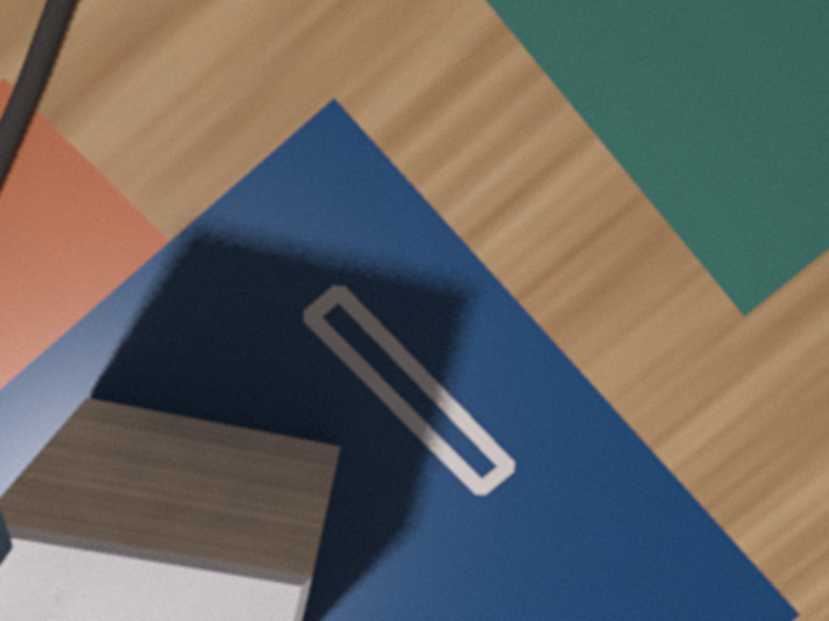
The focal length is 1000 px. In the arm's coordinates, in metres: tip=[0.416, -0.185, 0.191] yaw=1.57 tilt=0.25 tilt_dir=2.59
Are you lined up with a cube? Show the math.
Cube: at (150, 559)
Spot straight below the gripper: (461, 251)
Error right in the picture ≈ -0.050 m
Error up in the picture ≈ -0.034 m
Picture right, in the arm's axes = (cos(yaw), sin(yaw)) = (cos(1.57), sin(1.57)) = (0.001, 1.000)
Picture up, in the arm's axes = (-sin(yaw), cos(yaw)) = (-1.000, 0.001)
Move = error right × picture right + error up × picture up = -0.050 × (0.001, 1.000) + (-0.034) × (-1.000, 0.001) = (0.034, -0.050) m
Target = tip + move = (0.416, -0.185) + (0.034, -0.050) = (0.450, -0.235) m
Distance to move = √(0.034² + (-0.050)²) = 0.060 m
Lined up (within 0.02 m)? 0.060 ≥ 0.02, so no
